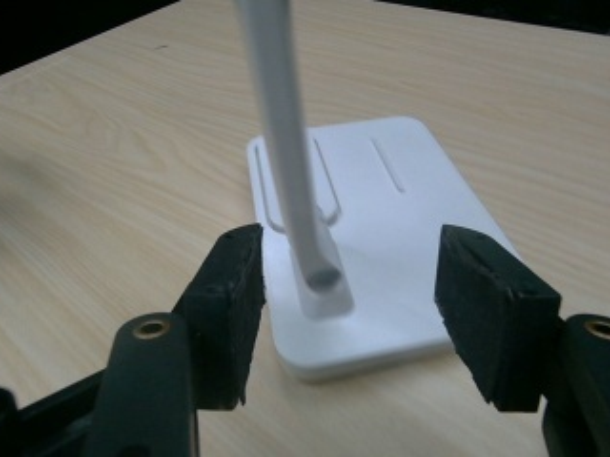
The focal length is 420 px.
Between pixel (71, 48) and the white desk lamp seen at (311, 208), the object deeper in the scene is pixel (71, 48).
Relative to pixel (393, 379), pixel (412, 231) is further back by 1.5 inches.
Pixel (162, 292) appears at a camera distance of 8.6 inches.
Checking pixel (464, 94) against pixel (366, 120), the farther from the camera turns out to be pixel (464, 94).
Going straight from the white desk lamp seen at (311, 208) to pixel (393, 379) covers 3.4 inches.
